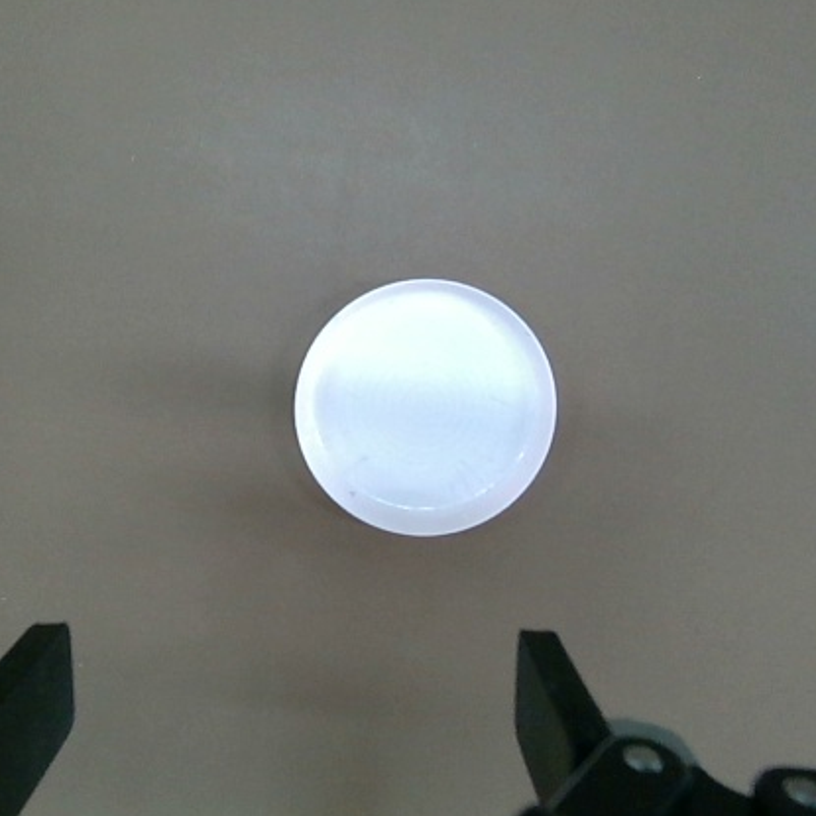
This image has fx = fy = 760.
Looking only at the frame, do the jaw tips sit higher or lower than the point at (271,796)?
higher
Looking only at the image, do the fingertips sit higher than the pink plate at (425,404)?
nope
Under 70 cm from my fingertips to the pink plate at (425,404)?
yep
